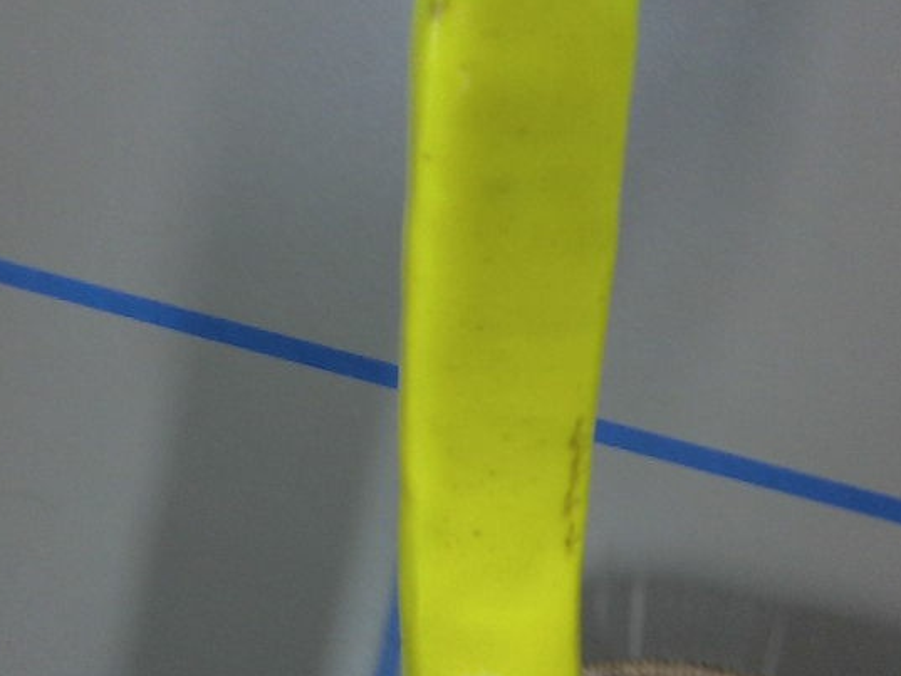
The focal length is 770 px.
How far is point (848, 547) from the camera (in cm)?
32.2
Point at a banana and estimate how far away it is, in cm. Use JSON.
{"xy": [524, 39], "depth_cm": 11.2}
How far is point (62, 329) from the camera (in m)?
0.35
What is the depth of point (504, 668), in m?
0.13
